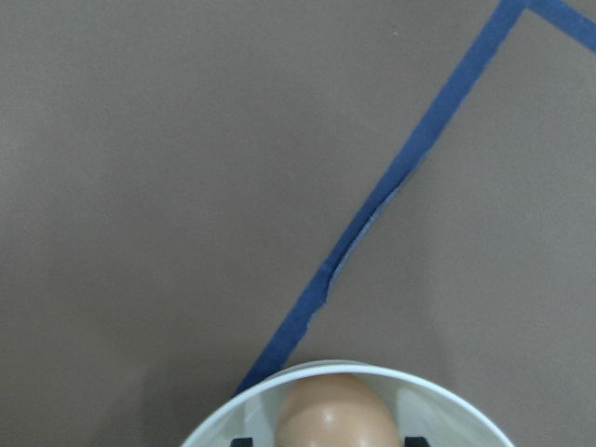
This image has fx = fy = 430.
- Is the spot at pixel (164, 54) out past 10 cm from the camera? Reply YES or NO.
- YES
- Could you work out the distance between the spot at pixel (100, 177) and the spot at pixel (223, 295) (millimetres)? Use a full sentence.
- The direct distance between the spot at pixel (100, 177) and the spot at pixel (223, 295) works out to 69 mm.
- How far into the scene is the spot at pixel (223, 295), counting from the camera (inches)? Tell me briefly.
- The spot at pixel (223, 295) sits 6.9 in from the camera.
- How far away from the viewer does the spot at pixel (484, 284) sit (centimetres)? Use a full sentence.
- Along the camera's viewing axis, the spot at pixel (484, 284) is 17.4 cm out.
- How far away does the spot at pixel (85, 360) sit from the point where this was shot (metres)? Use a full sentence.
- The estimated depth of the spot at pixel (85, 360) from the camera is 0.174 m.
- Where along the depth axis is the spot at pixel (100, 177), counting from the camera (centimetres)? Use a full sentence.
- The spot at pixel (100, 177) is at a depth of 17.5 cm.
